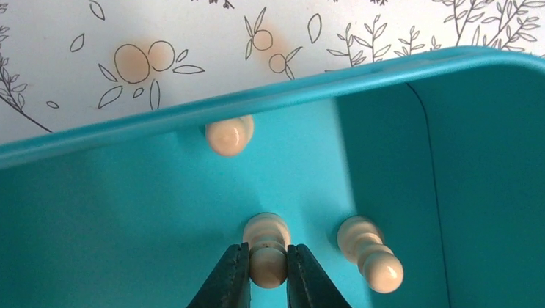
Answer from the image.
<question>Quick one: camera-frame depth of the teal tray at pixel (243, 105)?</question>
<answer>About 2.0 in from the camera.</answer>
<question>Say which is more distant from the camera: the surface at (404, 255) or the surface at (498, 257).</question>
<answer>The surface at (404, 255) is deeper.</answer>
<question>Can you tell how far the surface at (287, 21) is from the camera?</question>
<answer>It's 4.1 in away.</answer>
